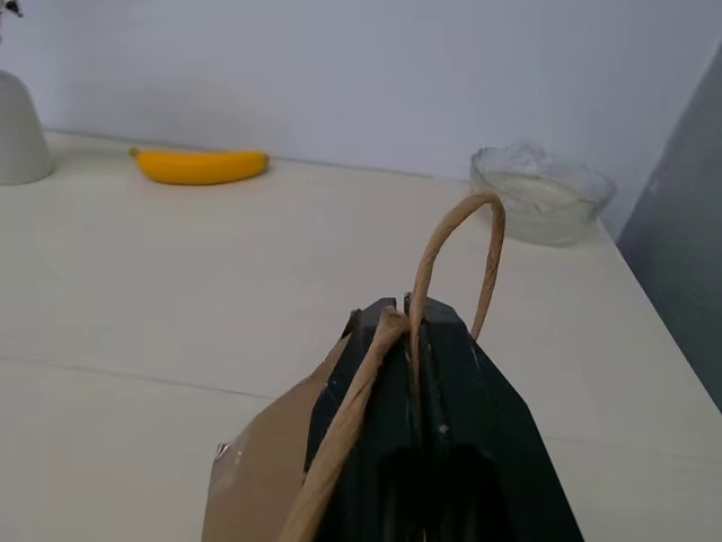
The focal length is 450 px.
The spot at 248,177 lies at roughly 24 inches from the camera.
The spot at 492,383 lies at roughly 3 inches from the camera.
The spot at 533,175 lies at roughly 24 inches from the camera.
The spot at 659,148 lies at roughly 23 inches from the camera.
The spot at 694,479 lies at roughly 11 inches from the camera.
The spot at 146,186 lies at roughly 22 inches from the camera.
